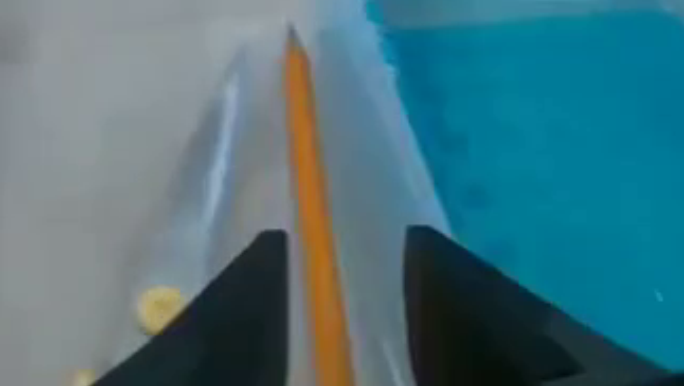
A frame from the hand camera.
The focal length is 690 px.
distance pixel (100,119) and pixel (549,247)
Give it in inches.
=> ~4.8 in
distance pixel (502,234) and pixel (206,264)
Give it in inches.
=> ~3.0 in
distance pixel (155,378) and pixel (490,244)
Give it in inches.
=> ~5.2 in
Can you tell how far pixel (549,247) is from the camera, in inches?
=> ~7.2 in
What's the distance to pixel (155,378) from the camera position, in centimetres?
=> ~6.0 cm
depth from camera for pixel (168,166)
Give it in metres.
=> ~0.172 m
